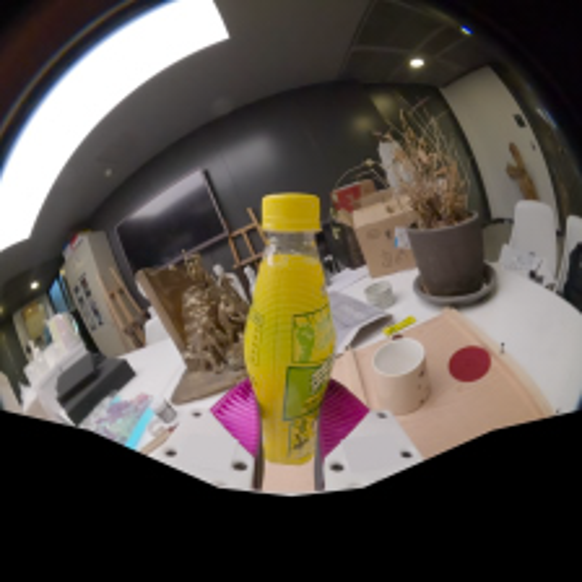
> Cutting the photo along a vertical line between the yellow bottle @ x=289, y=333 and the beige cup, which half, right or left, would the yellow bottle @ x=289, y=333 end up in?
left
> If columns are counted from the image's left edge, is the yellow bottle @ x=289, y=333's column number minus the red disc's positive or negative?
negative
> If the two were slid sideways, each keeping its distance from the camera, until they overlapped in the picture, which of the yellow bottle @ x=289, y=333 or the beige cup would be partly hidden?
the beige cup
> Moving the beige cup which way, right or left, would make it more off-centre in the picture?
right
